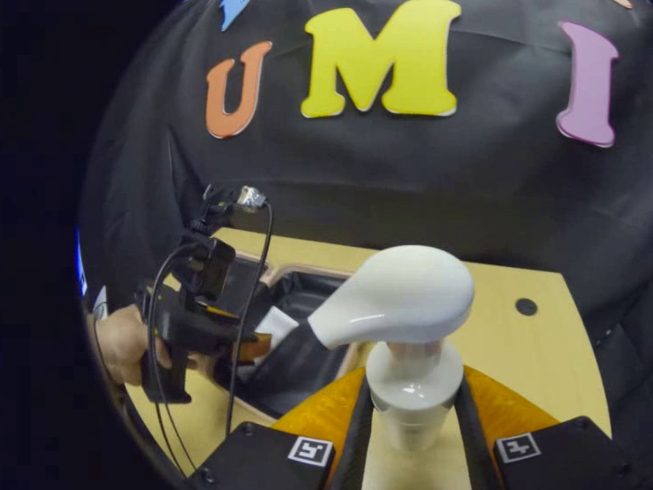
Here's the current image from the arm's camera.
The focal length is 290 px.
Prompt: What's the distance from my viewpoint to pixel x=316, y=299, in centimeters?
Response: Along the camera's viewing axis, pixel x=316, y=299 is 58.7 cm out.

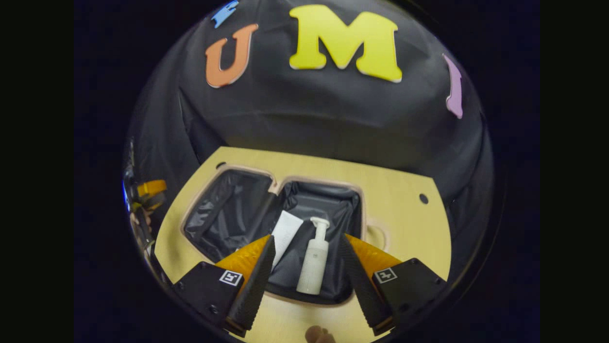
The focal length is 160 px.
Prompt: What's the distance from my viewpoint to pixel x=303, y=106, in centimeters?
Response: Along the camera's viewing axis, pixel x=303, y=106 is 52.8 cm out.

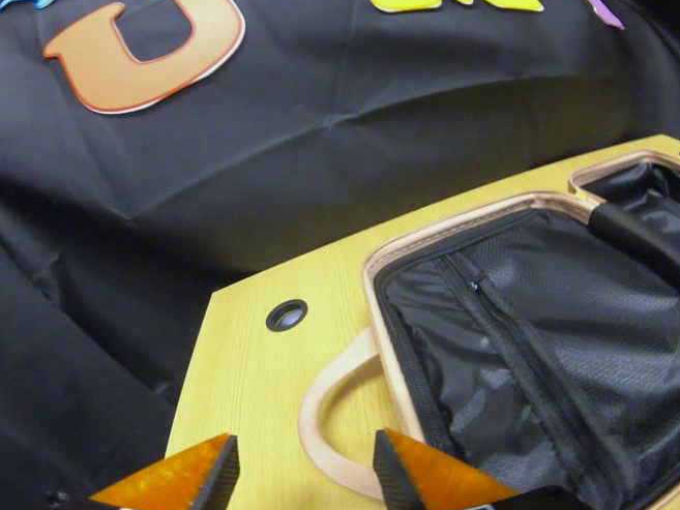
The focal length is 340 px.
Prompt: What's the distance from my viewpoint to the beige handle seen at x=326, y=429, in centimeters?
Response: Along the camera's viewing axis, the beige handle seen at x=326, y=429 is 20.2 cm out.

